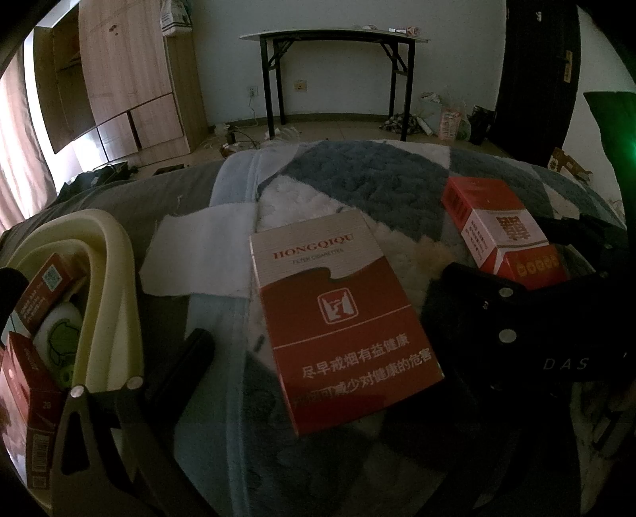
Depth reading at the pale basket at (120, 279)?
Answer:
10.4 cm
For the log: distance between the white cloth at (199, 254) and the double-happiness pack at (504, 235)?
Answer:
18.0 cm
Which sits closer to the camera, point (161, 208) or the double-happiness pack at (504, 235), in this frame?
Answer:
the double-happiness pack at (504, 235)
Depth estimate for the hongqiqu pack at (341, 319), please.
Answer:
8.9 cm
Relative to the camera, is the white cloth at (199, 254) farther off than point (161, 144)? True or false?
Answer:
false
